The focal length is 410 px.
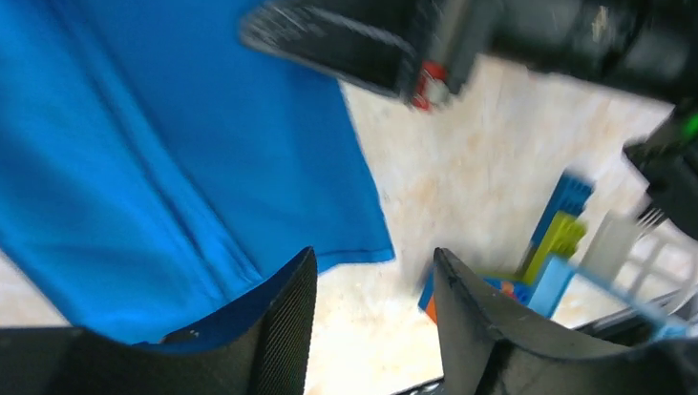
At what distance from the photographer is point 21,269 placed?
0.199 metres

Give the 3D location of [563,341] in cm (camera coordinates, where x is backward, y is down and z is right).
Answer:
(-6.6, 2.4, 3.6)

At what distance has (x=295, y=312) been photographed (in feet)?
0.353

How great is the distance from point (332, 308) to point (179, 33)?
186 millimetres

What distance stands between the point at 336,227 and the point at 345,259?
0.025 meters

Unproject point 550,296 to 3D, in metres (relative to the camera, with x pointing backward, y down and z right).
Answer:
(-0.326, 0.081, 0.165)

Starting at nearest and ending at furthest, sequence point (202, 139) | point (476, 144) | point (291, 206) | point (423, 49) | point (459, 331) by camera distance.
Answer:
point (459, 331), point (423, 49), point (202, 139), point (291, 206), point (476, 144)

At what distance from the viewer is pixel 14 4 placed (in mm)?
165

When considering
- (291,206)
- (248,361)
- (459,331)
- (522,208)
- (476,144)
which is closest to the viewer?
(248,361)

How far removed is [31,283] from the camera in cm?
20.6

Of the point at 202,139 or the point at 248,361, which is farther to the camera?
the point at 202,139

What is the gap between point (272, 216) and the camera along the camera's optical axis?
23.8 centimetres

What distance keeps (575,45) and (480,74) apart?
103mm

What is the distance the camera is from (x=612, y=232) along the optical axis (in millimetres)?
308

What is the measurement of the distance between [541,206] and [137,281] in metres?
0.290

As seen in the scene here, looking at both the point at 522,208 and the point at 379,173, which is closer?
the point at 379,173

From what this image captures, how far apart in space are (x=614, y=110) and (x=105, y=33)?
34.7 cm

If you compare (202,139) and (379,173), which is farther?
(379,173)

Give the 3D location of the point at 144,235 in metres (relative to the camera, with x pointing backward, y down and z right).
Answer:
(-0.217, 0.019, -0.104)

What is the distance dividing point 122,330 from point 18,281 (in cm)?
5.2

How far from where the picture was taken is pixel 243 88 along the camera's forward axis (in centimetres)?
20.8

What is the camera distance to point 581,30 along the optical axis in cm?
15.6

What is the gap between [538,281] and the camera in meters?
0.321
